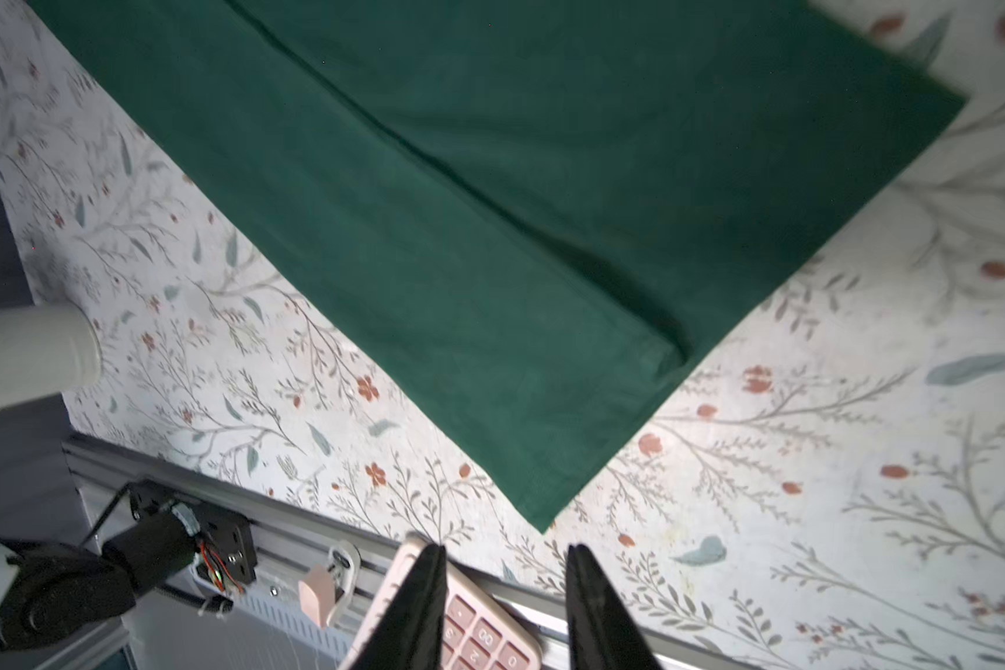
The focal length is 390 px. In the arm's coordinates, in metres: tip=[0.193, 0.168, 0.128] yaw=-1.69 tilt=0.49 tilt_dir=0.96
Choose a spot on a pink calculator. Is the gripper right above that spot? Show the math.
Pink calculator: at (489, 653)
Going straight down, the gripper lands at: (605, 390)
Gap right in the image: about -0.063 m
Gap up in the image: about -0.180 m
Image right, in the arm's axes = (cos(yaw), sin(yaw)) = (cos(-1.69), sin(-1.69)) = (-0.119, -0.993)
Image up, in the arm's axes = (-sin(yaw), cos(yaw)) = (0.993, -0.119)
Move = gap right * image right + gap up * image up = -0.063 * (-0.119, -0.993) + (-0.180) * (0.993, -0.119) = (-0.171, 0.084) m
Goal = tip + move = (0.193, 0.168) + (-0.171, 0.084) = (0.022, 0.252) m
Distance to move = sqrt((-0.171)^2 + 0.084^2) = 0.191 m
Lined up (within 0.02 m)? 0.191 >= 0.02, so no
